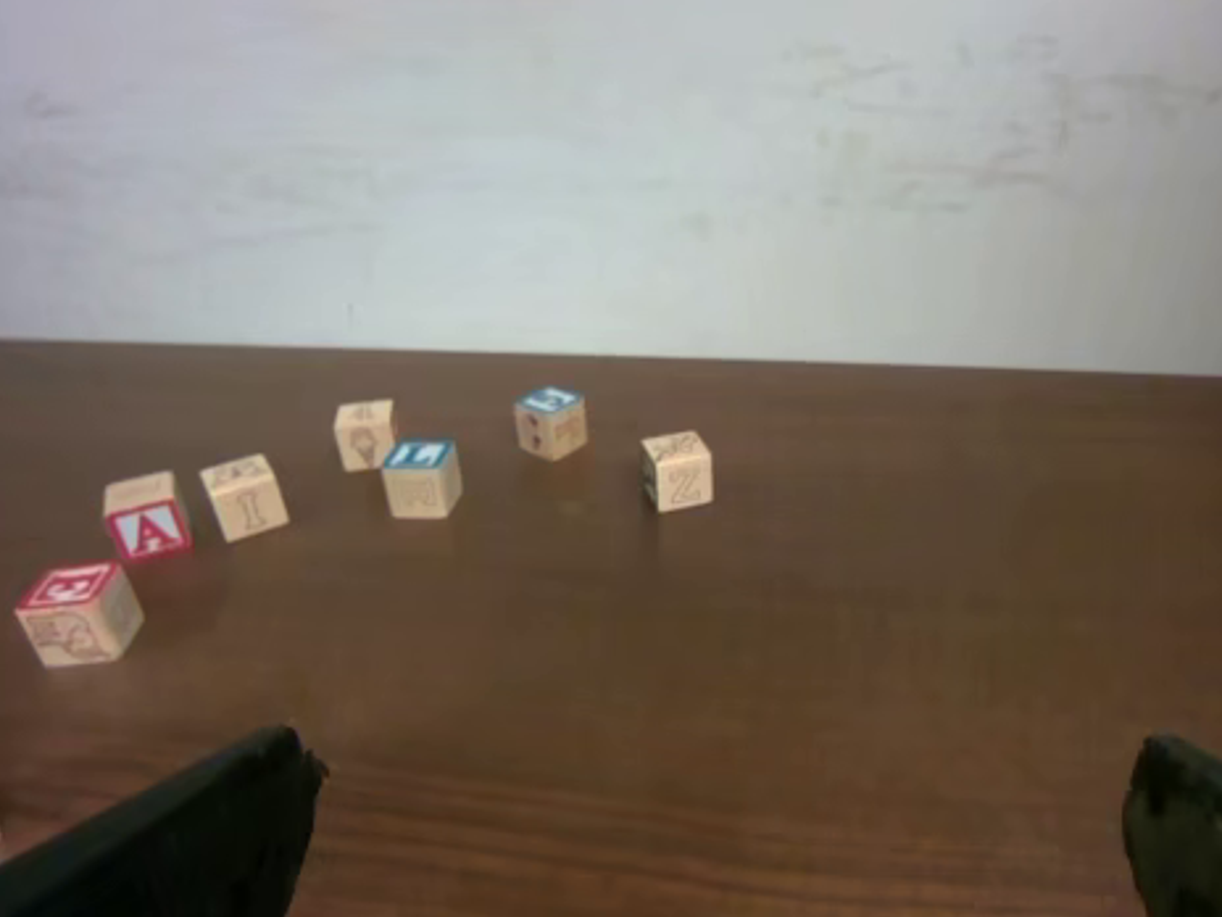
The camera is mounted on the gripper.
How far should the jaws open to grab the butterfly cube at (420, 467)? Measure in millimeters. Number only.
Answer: 36
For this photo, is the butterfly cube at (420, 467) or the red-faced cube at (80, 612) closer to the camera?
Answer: red-faced cube
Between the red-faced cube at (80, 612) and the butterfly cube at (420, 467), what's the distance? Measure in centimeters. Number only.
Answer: 15.2
